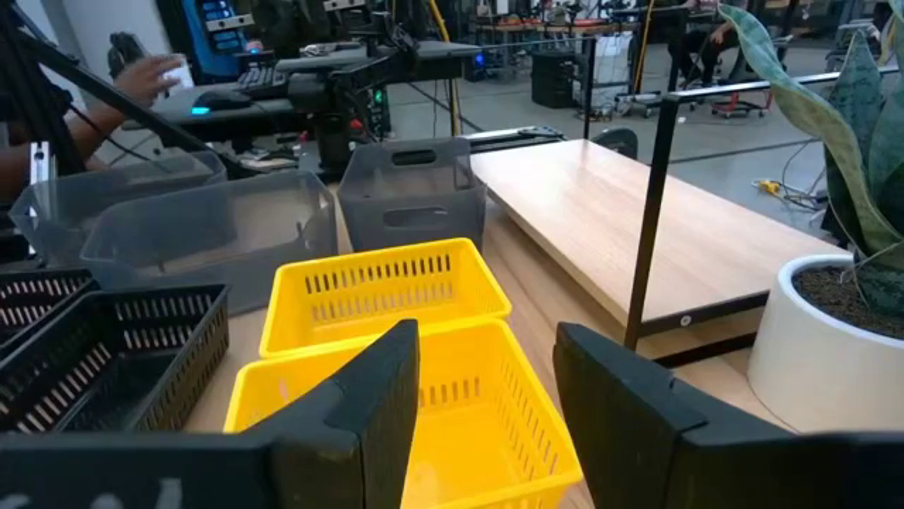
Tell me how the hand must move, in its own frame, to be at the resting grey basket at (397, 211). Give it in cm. The fingertips will meet the resting grey basket at (397, 211) after a gripper-frame move of 5.9 centimeters to the left, 5.2 centimeters down and 30.7 centimeters forward.
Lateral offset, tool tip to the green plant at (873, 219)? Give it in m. 0.197 meters to the right to line up with the green plant at (873, 219).
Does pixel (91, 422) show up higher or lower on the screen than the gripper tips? In the photo, pixel (91, 422) appears lower than the gripper tips.
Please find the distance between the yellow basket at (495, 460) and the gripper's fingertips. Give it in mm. Estimated at 176 millimeters.
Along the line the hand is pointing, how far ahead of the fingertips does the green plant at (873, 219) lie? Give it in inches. 4.7 inches from the fingertips.
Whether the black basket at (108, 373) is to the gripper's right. no
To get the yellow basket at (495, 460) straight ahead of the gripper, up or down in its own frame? To aim directly at the yellow basket at (495, 460), the end effector must shift, in its own frame, down.
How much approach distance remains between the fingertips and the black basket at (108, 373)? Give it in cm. 19.0 centimeters forward.
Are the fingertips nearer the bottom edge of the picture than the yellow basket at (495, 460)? No.
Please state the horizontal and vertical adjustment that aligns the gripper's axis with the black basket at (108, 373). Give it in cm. The alignment correction needed for the black basket at (108, 373) in the gripper's own frame is 26.7 centimeters to the left and 14.5 centimeters down.
